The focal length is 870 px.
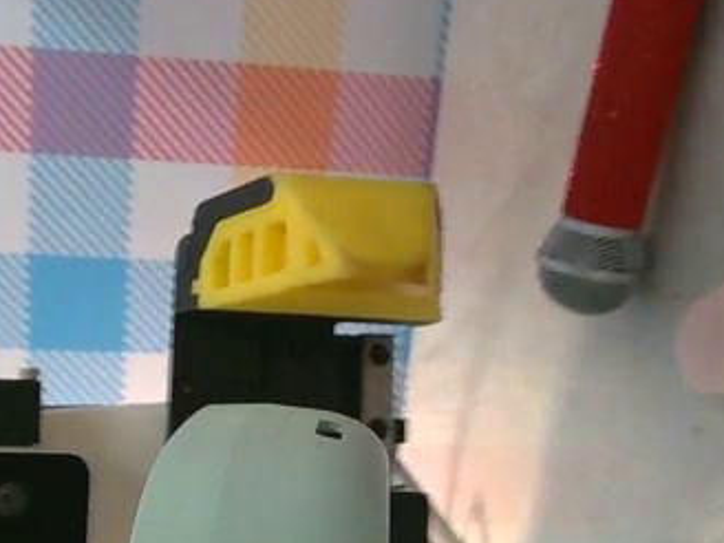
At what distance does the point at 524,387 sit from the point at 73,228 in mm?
408

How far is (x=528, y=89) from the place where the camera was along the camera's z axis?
0.589 metres

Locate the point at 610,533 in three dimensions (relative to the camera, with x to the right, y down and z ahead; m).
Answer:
(0.128, 0.137, 0.467)

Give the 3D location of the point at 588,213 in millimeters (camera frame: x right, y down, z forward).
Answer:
(106, -27, 434)

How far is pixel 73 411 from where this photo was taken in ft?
0.714

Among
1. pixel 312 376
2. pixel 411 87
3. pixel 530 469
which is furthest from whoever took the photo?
pixel 411 87

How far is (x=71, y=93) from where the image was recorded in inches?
28.27

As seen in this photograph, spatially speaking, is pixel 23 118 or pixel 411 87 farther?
pixel 411 87

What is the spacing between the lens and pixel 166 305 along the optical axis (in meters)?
0.773

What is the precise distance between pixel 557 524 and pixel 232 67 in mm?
457

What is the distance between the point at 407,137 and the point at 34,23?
1.108ft

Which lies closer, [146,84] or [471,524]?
[471,524]

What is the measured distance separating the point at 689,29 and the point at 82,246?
1.694 ft

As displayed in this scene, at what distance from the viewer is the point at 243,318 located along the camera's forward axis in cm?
22.3

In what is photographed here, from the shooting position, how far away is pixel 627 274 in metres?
0.435

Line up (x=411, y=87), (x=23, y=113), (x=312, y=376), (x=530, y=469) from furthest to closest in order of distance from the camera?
(x=411, y=87) > (x=23, y=113) > (x=530, y=469) > (x=312, y=376)

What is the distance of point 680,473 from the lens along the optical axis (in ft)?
1.372

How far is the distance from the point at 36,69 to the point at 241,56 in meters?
0.174

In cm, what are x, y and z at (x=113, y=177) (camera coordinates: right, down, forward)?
(-21.6, -8.2, 74.0)

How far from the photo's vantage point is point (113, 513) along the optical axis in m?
0.210

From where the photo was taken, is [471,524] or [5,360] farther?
[5,360]

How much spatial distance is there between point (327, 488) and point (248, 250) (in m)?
0.098

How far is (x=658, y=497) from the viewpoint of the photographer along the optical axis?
0.431 meters
